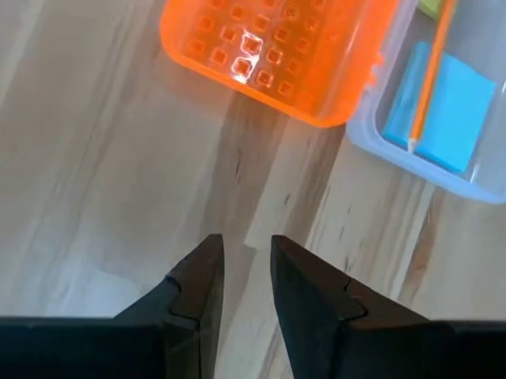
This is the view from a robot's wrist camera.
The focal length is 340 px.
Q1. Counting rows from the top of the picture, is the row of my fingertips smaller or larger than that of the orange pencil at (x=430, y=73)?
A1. Larger.

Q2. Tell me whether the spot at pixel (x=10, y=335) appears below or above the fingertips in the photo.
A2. Below.

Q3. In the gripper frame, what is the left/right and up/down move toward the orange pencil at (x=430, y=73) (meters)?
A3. 0.141m to the right / 0.053m up.

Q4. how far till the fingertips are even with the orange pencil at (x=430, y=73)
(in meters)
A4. 0.164m.

